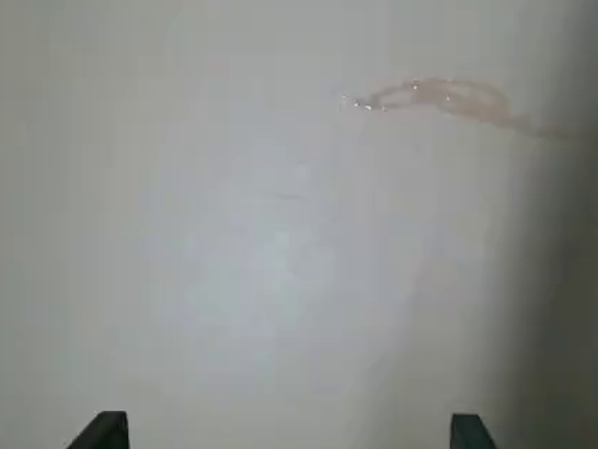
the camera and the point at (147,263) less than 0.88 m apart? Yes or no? Yes.
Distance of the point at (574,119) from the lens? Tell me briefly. Somewhere near 0.529 m.
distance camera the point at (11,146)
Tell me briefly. The camera is 0.659 m from the point at (11,146).
